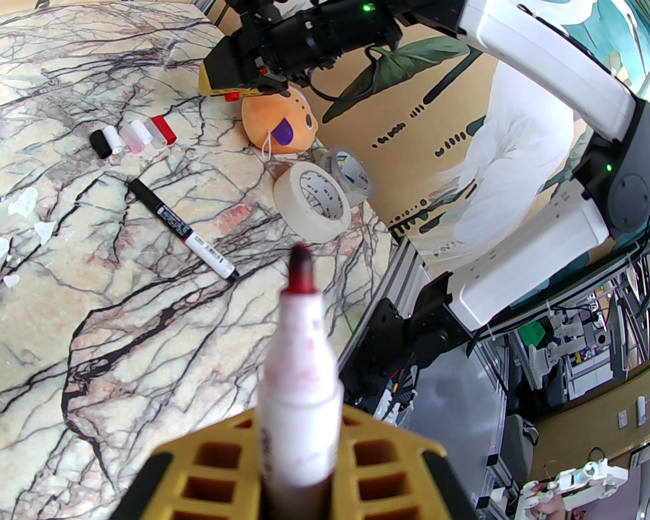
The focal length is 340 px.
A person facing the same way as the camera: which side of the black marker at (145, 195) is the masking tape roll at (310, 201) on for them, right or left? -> Right
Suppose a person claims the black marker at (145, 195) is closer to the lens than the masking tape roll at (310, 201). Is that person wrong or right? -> Right
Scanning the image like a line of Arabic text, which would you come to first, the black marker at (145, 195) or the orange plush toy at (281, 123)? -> The orange plush toy
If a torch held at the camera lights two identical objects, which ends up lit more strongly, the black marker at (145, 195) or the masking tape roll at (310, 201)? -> The black marker
